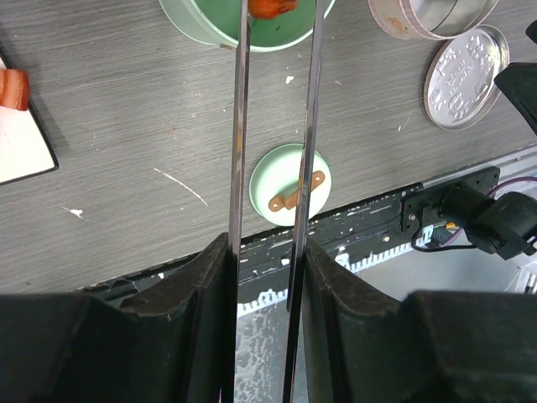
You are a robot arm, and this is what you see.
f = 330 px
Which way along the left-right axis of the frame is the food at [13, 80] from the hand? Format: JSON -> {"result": "left"}
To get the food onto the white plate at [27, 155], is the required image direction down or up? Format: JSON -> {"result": "down"}
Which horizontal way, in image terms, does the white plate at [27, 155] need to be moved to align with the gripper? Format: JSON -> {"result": "right"}
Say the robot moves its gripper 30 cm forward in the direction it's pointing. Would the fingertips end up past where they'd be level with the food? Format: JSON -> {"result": true}
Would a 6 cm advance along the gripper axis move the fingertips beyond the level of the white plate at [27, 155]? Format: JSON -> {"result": false}
